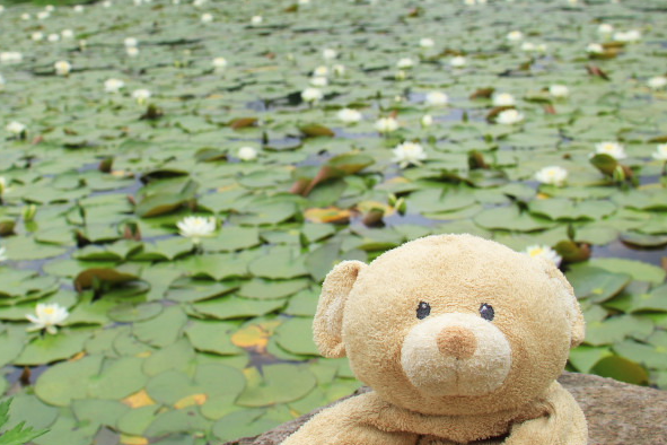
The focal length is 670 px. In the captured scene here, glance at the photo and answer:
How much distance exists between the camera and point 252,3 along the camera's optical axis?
8346 millimetres

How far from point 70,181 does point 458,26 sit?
433 cm

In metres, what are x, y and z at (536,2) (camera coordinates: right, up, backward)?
(2.14, 2.34, -7.30)

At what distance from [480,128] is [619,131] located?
0.60m

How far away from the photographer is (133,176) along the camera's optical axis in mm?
2855

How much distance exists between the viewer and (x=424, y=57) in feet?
16.2

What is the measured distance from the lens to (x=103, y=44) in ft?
19.5

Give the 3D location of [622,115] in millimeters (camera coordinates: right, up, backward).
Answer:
(1380, 522, -3391)

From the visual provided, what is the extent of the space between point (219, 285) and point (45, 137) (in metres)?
1.89

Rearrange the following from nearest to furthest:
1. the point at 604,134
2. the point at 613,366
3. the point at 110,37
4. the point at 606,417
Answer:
the point at 606,417, the point at 613,366, the point at 604,134, the point at 110,37

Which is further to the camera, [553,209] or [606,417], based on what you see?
[553,209]

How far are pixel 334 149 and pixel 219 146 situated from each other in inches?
22.0

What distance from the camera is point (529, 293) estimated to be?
31.0 inches

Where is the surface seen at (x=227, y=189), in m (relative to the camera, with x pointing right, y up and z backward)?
(-0.44, 0.14, -2.71)

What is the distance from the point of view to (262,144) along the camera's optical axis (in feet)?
10.6

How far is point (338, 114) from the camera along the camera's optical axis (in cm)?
364

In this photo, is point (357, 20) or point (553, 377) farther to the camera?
point (357, 20)

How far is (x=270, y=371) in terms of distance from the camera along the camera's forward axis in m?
1.70

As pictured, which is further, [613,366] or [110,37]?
[110,37]

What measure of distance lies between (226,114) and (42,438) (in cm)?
251

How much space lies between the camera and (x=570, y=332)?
85 cm

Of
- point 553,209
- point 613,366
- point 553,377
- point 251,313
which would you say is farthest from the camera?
point 553,209

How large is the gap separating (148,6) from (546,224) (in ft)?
24.6
